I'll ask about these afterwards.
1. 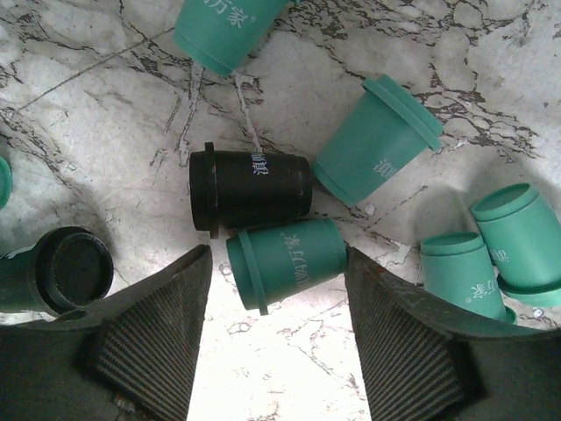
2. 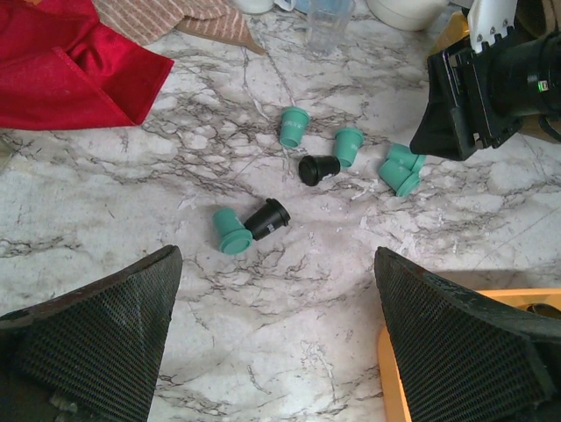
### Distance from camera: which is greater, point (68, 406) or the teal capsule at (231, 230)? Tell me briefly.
It's the teal capsule at (231, 230).

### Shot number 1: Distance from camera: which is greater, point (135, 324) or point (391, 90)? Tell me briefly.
point (391, 90)

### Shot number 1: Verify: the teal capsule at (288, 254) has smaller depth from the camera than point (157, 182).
yes

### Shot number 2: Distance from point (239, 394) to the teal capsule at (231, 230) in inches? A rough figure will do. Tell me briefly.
About 6in apart.

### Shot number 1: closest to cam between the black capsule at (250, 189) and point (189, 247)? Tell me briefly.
the black capsule at (250, 189)

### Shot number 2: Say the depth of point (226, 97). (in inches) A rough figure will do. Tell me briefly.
About 18in from the camera.

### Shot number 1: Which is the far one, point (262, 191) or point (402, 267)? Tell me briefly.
That would be point (402, 267).

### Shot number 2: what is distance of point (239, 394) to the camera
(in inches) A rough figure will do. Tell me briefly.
Estimated at 12in.

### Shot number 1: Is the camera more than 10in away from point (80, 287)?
no

